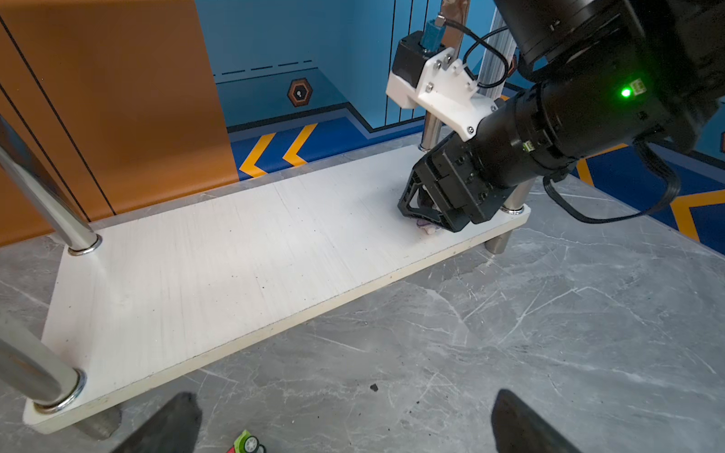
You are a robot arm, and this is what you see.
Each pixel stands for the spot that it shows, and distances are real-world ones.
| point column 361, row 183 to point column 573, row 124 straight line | 25.4 cm |
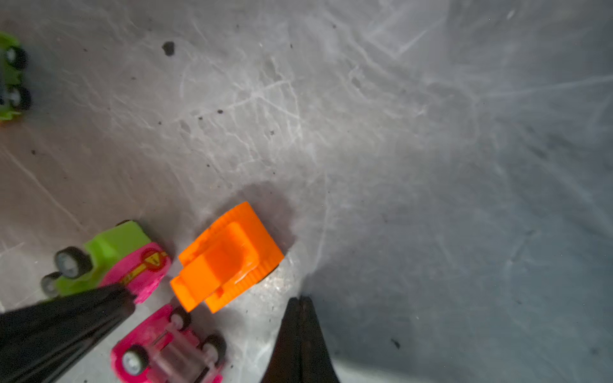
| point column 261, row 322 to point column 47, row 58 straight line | 18.8 cm |
